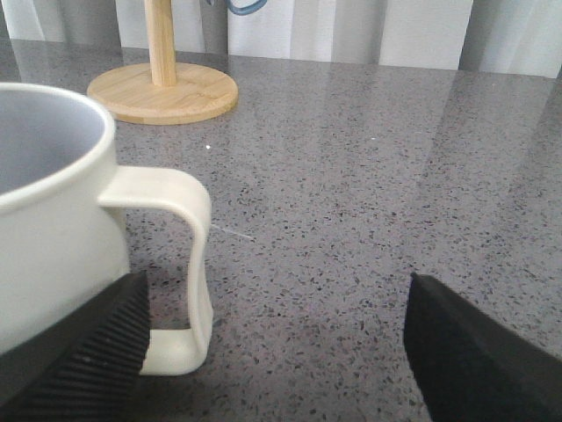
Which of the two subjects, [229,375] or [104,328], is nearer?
[104,328]

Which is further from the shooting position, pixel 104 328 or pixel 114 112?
pixel 114 112

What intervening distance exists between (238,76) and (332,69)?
0.11 m

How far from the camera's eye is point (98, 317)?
0.287ft

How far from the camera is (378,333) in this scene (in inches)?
7.35

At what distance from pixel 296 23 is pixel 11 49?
327 millimetres

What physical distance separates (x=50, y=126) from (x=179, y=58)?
375 mm

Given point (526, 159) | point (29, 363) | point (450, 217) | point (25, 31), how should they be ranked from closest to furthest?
point (29, 363) < point (450, 217) < point (526, 159) < point (25, 31)

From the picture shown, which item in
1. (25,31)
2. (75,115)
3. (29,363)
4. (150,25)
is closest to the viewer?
(29,363)

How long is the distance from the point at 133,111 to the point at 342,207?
0.19m

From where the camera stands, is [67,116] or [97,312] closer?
[97,312]

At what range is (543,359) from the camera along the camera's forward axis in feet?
0.25

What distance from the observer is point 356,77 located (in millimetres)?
474

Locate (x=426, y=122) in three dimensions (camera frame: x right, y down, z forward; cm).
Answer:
(12.6, -7.0, 38.2)

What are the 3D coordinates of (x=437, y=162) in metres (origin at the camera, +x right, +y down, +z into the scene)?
(0.114, -0.030, 0.321)

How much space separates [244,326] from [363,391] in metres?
0.06

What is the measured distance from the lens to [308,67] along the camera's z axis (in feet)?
1.64

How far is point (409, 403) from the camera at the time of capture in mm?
161

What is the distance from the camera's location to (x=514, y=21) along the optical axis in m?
0.49

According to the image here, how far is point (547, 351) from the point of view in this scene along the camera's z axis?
0.18 metres

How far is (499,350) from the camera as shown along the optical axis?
0.262 feet

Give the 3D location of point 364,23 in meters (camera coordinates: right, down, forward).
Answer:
(0.095, -0.210, 0.508)

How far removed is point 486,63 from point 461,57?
0.03 m
